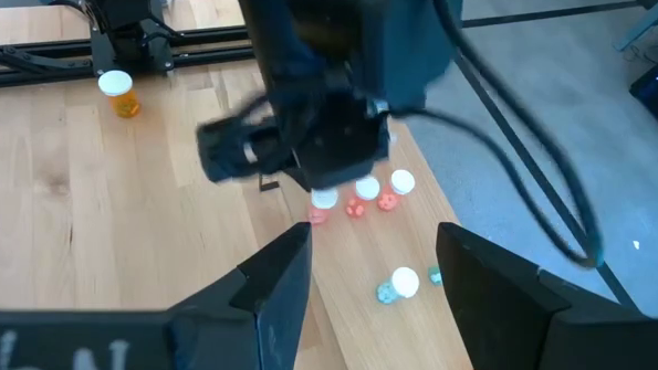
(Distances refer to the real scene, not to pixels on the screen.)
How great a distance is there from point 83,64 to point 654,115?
3.028 metres

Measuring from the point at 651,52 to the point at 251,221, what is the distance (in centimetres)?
332.4

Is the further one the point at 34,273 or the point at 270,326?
the point at 34,273

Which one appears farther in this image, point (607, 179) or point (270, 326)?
point (607, 179)

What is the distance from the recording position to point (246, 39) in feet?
2.364

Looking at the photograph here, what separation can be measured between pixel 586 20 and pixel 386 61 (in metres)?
3.343

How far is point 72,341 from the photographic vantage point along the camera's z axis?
3.4cm

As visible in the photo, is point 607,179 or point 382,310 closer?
point 382,310

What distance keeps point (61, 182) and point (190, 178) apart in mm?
181

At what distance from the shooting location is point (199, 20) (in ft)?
2.374

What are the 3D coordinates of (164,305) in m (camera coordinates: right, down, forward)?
(-0.219, 0.160, 0.474)

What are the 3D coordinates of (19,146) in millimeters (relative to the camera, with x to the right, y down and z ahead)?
(-470, -59, 540)

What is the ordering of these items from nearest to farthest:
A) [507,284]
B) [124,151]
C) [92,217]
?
[507,284] → [92,217] → [124,151]

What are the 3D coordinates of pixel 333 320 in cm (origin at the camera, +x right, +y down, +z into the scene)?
(0.5, 14.1, 36.8)

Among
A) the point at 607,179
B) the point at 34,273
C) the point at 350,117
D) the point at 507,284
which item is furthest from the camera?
the point at 607,179

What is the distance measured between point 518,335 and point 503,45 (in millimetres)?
2651

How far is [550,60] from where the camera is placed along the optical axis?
2.291m

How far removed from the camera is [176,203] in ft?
1.783

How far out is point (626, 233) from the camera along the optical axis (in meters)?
1.731

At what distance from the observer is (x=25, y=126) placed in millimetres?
557

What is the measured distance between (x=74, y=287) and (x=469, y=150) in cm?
168.7

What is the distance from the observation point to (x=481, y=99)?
1.987 meters

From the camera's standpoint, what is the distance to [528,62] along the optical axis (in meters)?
2.235
